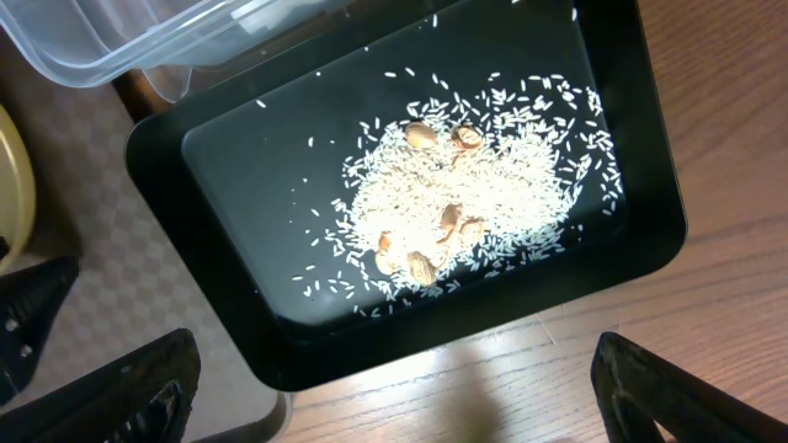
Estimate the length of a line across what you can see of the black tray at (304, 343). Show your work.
Actual span ≈ 26.9 cm
Edges: (179, 251), (656, 93)
Apparent span = √((656 - 179)² + (251 - 93)²) = 502 px
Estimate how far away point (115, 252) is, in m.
0.275
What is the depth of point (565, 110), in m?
0.234
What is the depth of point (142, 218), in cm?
26.6
